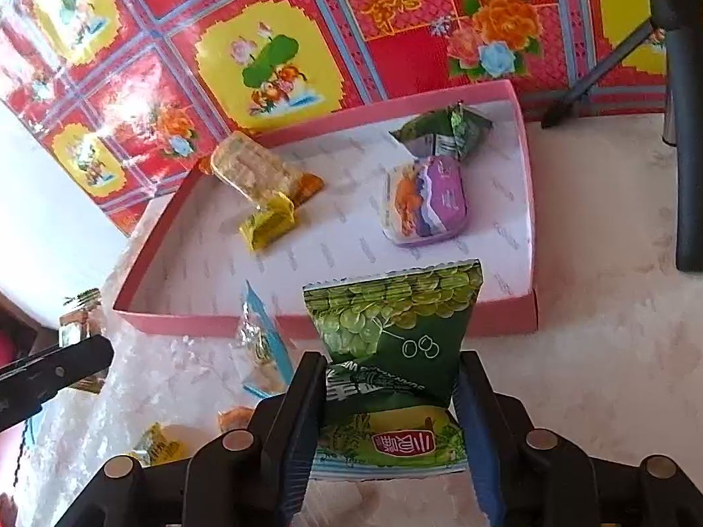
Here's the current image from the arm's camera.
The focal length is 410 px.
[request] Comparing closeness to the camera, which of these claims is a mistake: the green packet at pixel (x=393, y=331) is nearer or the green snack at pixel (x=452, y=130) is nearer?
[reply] the green snack is nearer
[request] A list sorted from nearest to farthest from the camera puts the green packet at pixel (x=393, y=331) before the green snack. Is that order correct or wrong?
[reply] correct
